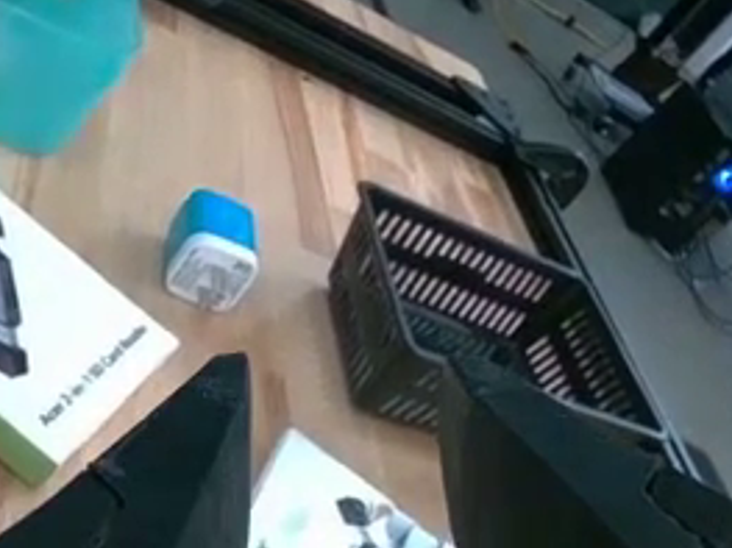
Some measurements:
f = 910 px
how much deeper in the frame is the spot at pixel (505, 23) than the spot at pixel (265, 31)
Use cm. Digits only.
396.7

Would you say the spot at pixel (374, 493) is behind the spot at pixel (672, 401), depth-wise, from the camera's view? Reply YES or NO.
NO

Would you say the spot at pixel (443, 171) lies more than 30 cm from where the camera is? Reply YES or NO.
YES

camera to the spot at pixel (321, 148) distance pls
Use cm. Digits only.
55.6

How far is the spot at pixel (374, 493) located from the spot at pixel (672, 401) (cm)? Digits only.
249.8

How much distance separates the camera from the spot at pixel (480, 518) (cm)? Digits only.
10.2

